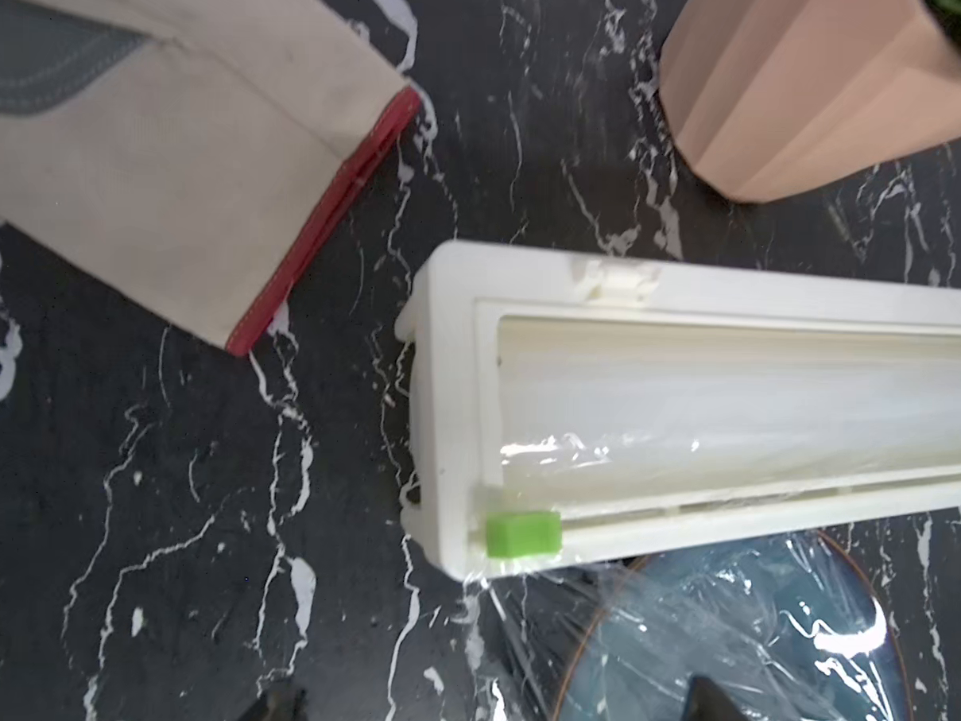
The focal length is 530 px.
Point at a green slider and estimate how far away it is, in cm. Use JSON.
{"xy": [521, 533], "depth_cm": 14.8}
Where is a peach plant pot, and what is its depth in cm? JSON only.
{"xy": [817, 76], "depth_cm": 20.4}
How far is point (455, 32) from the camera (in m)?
0.24
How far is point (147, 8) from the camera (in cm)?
18.9
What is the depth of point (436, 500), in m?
0.15
